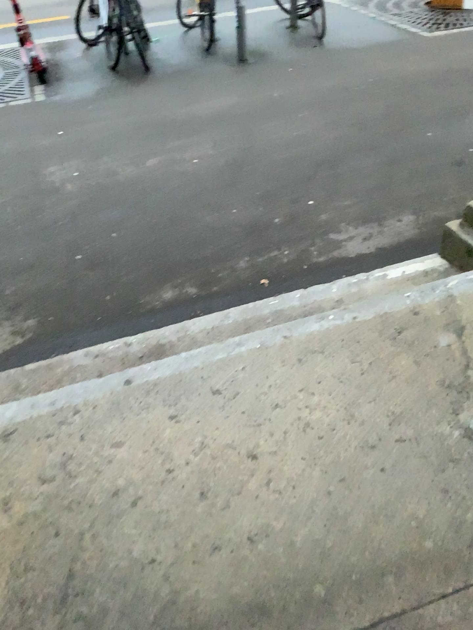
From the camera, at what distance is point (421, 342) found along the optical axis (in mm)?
1729

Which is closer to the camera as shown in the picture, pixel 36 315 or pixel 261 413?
pixel 261 413

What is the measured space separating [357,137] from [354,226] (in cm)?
120

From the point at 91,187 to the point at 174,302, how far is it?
139 centimetres

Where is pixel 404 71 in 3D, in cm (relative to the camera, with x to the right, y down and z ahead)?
(153, -216, 473)

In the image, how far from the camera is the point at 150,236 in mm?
2775

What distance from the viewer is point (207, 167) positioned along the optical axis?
3.39m

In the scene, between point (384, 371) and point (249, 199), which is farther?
point (249, 199)

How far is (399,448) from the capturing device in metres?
1.43

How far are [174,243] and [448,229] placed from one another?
1.32 metres

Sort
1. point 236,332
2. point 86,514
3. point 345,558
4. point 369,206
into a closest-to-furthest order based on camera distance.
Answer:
point 345,558, point 86,514, point 236,332, point 369,206

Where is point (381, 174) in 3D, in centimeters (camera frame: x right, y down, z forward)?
(89, -81, 315)

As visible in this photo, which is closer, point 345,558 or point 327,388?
point 345,558

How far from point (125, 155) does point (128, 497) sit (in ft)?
9.19

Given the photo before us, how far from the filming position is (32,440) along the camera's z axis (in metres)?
1.55

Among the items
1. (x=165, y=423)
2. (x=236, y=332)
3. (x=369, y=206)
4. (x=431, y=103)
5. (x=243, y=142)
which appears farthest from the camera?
(x=431, y=103)

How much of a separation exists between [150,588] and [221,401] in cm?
57

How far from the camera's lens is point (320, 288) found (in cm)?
228

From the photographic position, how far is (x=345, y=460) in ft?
4.65

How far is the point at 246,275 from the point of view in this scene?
244 cm

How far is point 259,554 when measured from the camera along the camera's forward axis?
1.24 meters

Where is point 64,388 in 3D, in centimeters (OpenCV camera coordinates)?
(-57, 27, 174)

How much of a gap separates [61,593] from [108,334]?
110 cm
